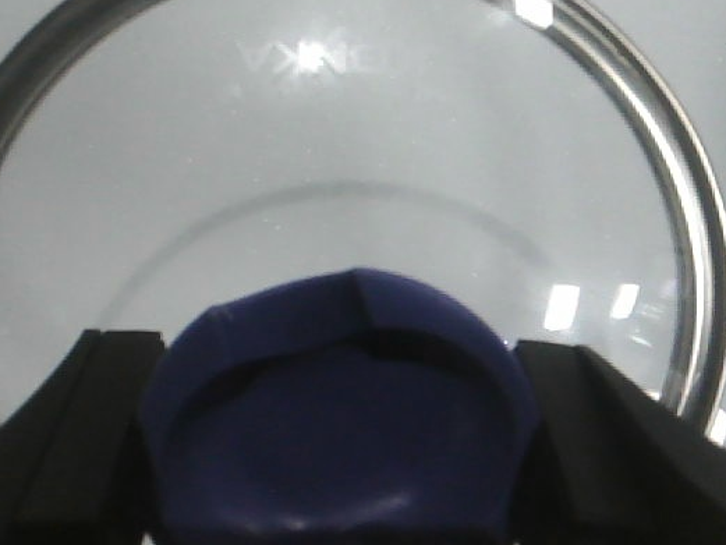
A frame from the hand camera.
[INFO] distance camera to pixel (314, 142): 21.4 centimeters
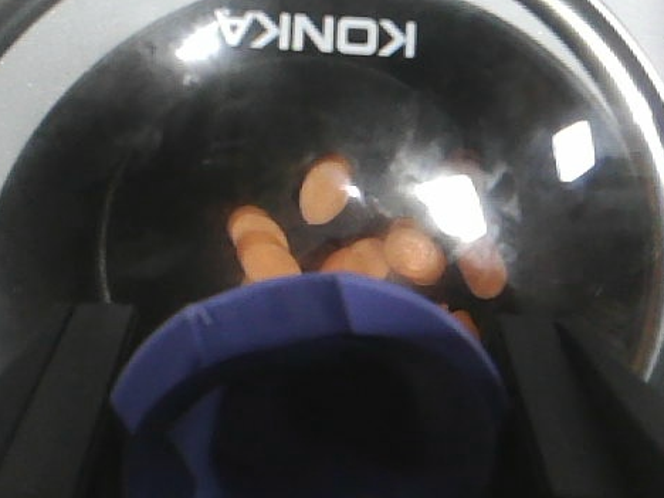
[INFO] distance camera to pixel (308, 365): 9.1 centimeters
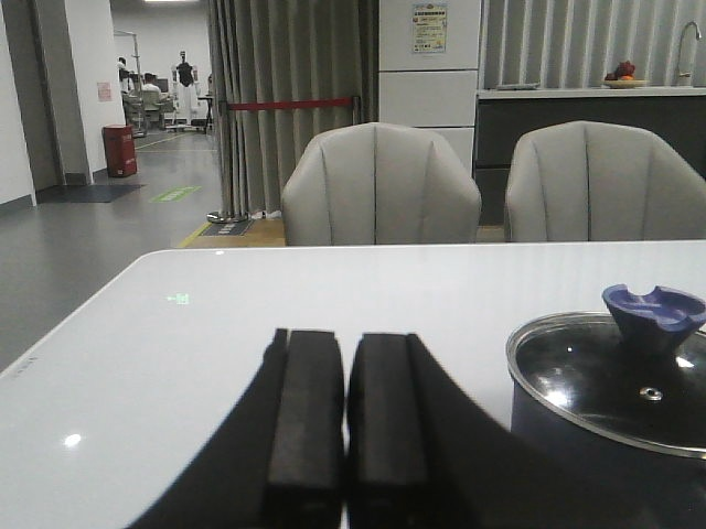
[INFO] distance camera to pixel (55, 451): 42.0 centimeters
